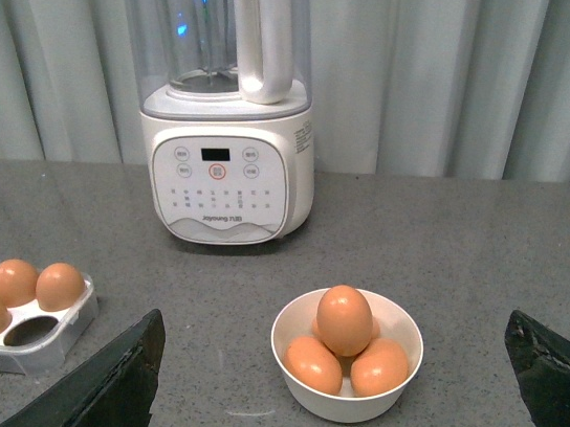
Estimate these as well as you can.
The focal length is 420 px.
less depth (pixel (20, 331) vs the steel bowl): not in the image
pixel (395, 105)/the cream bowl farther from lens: pixel (395, 105)
